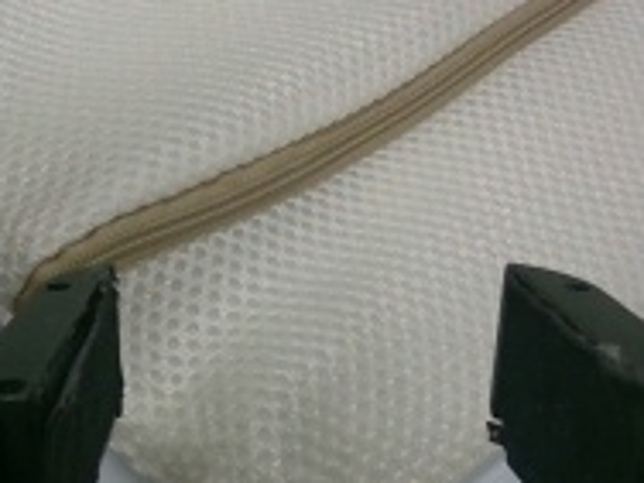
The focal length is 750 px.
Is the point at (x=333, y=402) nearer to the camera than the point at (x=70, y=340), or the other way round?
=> the point at (x=70, y=340)
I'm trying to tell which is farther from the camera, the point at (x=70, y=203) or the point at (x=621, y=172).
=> the point at (x=621, y=172)
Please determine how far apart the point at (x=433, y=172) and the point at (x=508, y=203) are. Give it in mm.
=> ~20 millimeters
